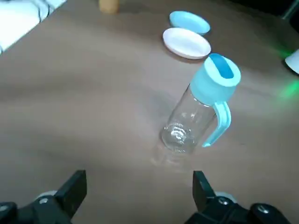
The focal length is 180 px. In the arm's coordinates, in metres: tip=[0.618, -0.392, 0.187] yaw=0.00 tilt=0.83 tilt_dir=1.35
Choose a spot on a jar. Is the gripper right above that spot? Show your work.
Jar: at (189, 121)
Spot straight below the gripper: (121, 214)
Offset right in the image: about 0.098 m
Offset up in the image: about 0.136 m
Image right, in the arm's axes = (cos(yaw), sin(yaw)) = (cos(0.00), sin(0.00)) = (1.000, 0.000)
Image up, in the arm's axes = (-sin(yaw), cos(yaw)) = (0.000, 1.000)
Move = offset right * image right + offset up * image up = 0.098 * (1.000, 0.000) + 0.136 * (0.000, 1.000) = (0.098, 0.136) m
Goal = tip + move = (0.618, -0.392) + (0.098, 0.136) = (0.716, -0.256) m
Distance to move = sqrt(0.098^2 + 0.136^2) = 0.168 m
Lined up (within 0.02 m)? 0.168 >= 0.02, so no
